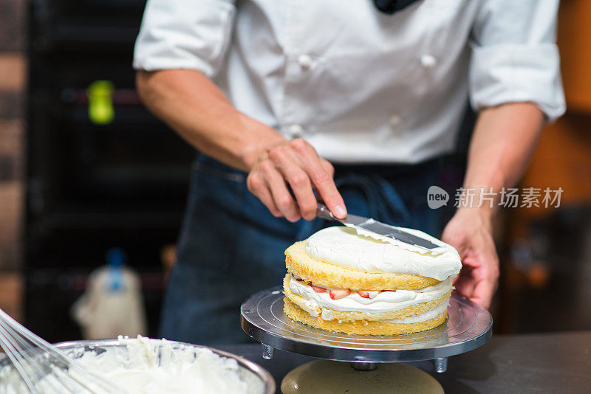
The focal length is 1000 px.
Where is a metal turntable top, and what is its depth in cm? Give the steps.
Pixel: (365, 347)
Edges: (243, 329), (489, 338)
Apparent size = sqrt((489 - 243)^2 + (338 - 329)^2) = 246 px
Real size: about 29.5 cm
Distance = focal length * real size / apparent size = 1000 * 29.5 / 246 = 119.9 cm
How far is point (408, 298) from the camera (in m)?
1.239
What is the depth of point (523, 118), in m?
1.677
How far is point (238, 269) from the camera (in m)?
1.741
